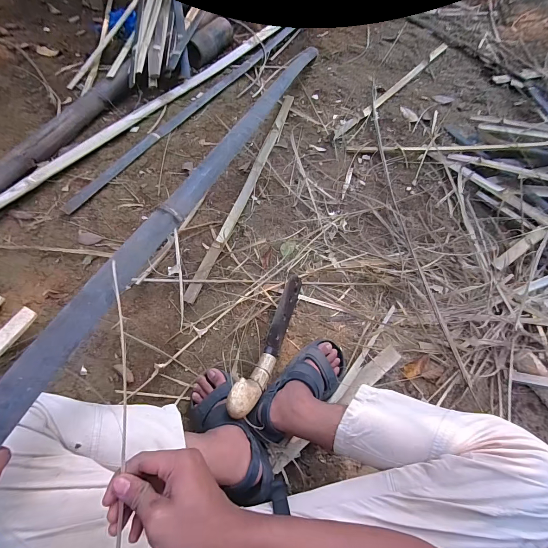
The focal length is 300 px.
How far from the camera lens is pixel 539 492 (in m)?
0.361

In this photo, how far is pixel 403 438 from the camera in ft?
1.539

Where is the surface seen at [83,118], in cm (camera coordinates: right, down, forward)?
(-65.9, -53.7, 103.3)

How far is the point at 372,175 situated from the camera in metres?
1.033

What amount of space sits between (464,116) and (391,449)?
1285mm

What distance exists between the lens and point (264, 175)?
0.981 metres

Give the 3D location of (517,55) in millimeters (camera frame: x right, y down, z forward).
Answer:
(1162, -1043, 1426)

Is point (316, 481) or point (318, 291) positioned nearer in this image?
point (316, 481)

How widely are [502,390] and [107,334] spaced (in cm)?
96.8

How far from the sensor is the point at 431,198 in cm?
99.8

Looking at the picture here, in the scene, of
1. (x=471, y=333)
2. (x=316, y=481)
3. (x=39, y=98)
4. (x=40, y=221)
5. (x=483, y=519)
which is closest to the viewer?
(x=483, y=519)

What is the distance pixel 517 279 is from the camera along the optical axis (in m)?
0.862

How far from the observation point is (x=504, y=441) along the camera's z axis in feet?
1.355

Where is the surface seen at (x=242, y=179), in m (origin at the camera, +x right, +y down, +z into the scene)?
(-0.105, -0.312, 0.989)

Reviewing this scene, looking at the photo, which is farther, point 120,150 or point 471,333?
point 120,150

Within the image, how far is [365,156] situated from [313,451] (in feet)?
3.074

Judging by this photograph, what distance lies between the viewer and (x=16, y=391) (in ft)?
1.077

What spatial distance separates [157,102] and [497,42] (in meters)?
1.633

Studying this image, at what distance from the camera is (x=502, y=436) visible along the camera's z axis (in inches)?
16.50

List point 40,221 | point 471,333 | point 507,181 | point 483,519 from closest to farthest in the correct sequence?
point 483,519 < point 471,333 < point 40,221 < point 507,181

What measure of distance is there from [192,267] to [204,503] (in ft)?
2.054

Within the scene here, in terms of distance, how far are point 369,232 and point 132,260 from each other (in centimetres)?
70.2

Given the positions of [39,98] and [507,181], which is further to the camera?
[39,98]
